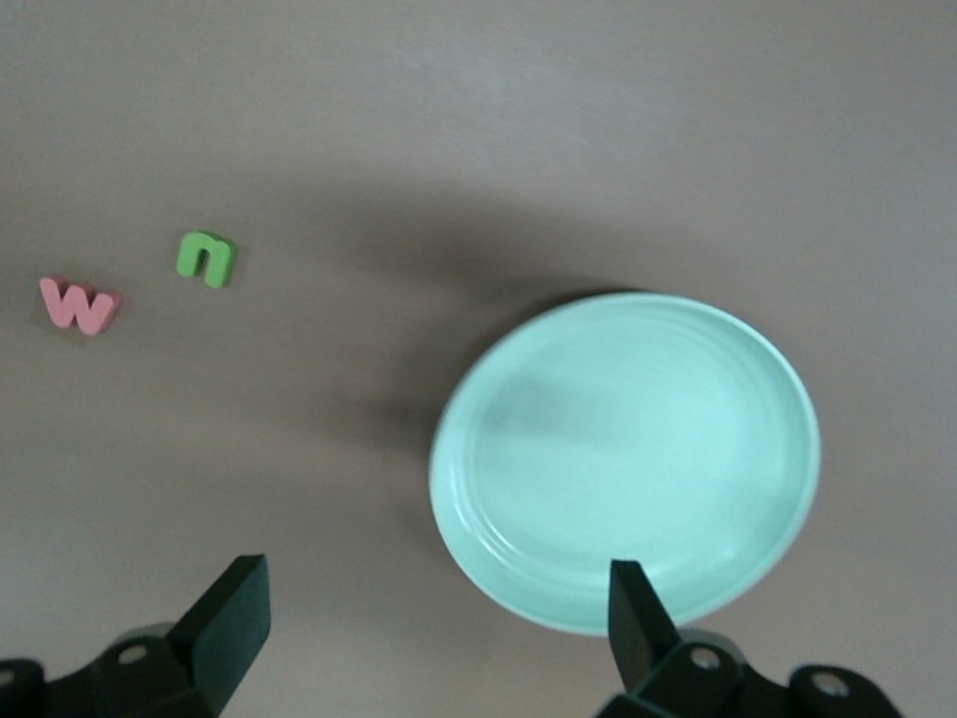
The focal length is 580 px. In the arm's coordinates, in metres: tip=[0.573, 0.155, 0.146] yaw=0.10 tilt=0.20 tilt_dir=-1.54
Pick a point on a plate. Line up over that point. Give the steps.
Plate: pixel (636, 427)
Spot straight below the gripper: (461, 402)
Error right in the picture ≈ 0.094 m
Error up in the picture ≈ -0.024 m
Picture right, in the arm's axes = (cos(yaw), sin(yaw)) = (cos(0.10), sin(0.10)) = (0.995, 0.100)
Picture up, in the arm's axes = (-sin(yaw), cos(yaw)) = (-0.100, 0.995)
Move = error right · picture right + error up · picture up = 0.094 · (0.995, 0.100) + (-0.024) · (-0.100, 0.995) = (0.096, -0.014) m
New position = tip + move = (0.573, 0.155) + (0.096, -0.014) = (0.669, 0.141) m
Distance to move = √(0.096² + (-0.014)²) = 0.097 m
Lined up to begin with (within 0.02 m)? 0.097 ≥ 0.02, so no
